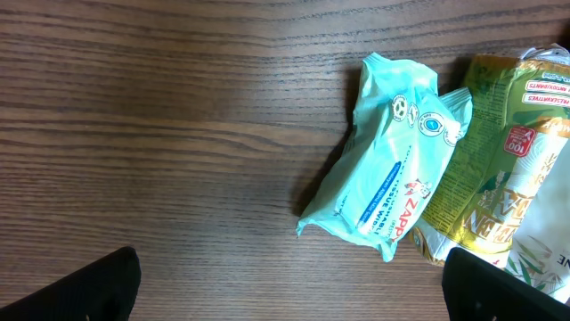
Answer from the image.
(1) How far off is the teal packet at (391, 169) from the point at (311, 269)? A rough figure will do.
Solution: about 10 cm
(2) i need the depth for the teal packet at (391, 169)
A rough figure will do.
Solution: about 17 cm
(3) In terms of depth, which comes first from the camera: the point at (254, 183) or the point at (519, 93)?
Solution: the point at (519, 93)
